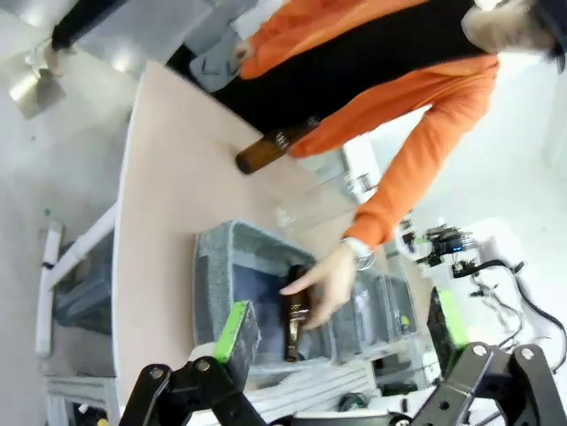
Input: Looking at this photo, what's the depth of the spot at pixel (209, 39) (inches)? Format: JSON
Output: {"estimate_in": 51.5}
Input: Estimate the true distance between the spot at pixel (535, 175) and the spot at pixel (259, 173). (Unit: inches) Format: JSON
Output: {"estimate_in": 140.7}
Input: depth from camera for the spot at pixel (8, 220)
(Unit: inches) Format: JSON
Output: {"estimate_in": 33.0}
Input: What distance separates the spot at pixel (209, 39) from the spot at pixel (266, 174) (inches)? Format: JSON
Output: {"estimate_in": 37.2}
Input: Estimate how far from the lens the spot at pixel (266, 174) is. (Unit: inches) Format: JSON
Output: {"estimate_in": 30.6}
